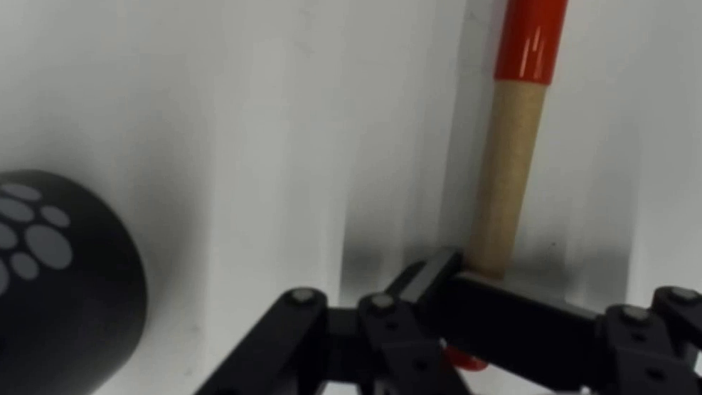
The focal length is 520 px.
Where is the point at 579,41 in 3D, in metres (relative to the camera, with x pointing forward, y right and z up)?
(0.152, 0.065, 0.044)

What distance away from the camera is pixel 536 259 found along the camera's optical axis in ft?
0.53

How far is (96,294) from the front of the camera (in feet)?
0.47

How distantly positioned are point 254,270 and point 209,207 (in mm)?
25

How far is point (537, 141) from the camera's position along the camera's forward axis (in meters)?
0.16

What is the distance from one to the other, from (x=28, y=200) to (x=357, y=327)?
98 mm

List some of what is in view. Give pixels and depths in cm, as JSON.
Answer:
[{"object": "marker", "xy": [516, 112], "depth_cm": 14.3}]

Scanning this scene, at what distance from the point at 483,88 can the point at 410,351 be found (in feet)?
0.29

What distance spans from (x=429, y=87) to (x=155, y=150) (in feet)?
0.29

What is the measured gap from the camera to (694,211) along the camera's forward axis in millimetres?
154

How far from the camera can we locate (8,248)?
0.12 meters

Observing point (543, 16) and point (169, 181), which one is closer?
point (543, 16)

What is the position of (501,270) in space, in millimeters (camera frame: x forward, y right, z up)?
(153, 44, -21)

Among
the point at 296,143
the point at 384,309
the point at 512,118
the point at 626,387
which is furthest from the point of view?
the point at 296,143

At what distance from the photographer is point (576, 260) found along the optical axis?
0.16 metres

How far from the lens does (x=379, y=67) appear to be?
0.16 meters

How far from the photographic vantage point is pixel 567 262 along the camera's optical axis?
160 millimetres

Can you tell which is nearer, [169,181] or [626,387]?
[626,387]
